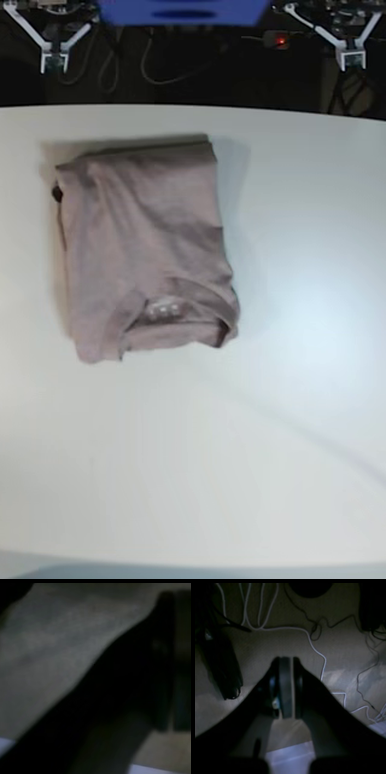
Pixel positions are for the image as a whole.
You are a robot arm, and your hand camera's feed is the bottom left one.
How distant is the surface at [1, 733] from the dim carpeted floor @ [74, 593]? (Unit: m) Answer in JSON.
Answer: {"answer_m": 0.61}
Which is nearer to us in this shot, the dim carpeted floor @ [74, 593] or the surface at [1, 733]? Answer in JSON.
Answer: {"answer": "dim carpeted floor @ [74, 593]"}
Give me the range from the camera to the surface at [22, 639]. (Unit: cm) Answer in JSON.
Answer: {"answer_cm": 94}
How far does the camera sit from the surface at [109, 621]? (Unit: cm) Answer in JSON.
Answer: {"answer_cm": 83}
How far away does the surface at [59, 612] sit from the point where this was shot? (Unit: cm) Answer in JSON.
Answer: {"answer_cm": 85}
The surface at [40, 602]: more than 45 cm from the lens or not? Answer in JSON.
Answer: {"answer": true}
